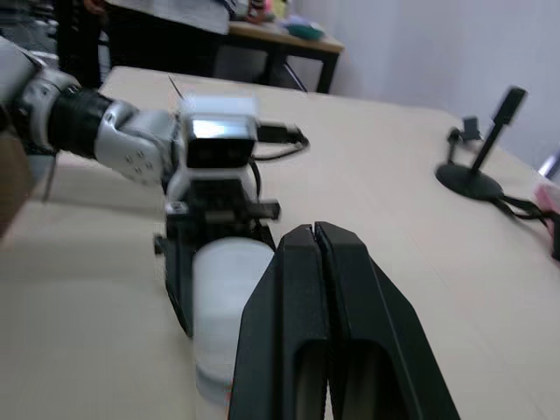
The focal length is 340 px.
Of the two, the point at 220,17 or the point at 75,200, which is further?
the point at 220,17

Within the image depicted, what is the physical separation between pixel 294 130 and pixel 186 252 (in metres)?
0.113

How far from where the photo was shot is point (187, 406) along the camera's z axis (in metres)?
0.202

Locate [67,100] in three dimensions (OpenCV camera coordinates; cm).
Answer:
(-17.0, -8.9, 26.6)

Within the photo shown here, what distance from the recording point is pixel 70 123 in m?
0.266

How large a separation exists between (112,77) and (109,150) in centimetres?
41.2

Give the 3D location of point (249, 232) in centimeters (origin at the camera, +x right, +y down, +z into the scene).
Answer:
(-2.2, 1.3, 22.9)

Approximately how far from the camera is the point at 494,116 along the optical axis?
482 millimetres

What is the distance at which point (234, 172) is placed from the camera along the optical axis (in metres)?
0.229

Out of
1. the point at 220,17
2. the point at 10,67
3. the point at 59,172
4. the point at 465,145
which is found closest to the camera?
the point at 10,67

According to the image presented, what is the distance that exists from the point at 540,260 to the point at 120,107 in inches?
18.30

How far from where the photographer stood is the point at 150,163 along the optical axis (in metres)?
0.277

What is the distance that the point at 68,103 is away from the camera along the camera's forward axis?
26.5 cm

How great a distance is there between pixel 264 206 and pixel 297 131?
0.061 meters

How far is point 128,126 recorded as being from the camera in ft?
0.894

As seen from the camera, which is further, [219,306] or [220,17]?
[220,17]

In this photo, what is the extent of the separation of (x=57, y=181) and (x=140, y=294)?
0.568ft

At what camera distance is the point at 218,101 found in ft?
0.669

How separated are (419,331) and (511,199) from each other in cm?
49.8

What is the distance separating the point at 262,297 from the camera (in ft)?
0.222

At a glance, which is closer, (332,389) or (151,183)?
(332,389)

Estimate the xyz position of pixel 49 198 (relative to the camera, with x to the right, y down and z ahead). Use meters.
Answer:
(-0.225, -0.014, 0.324)

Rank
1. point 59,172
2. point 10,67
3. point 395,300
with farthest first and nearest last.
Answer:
point 59,172, point 10,67, point 395,300
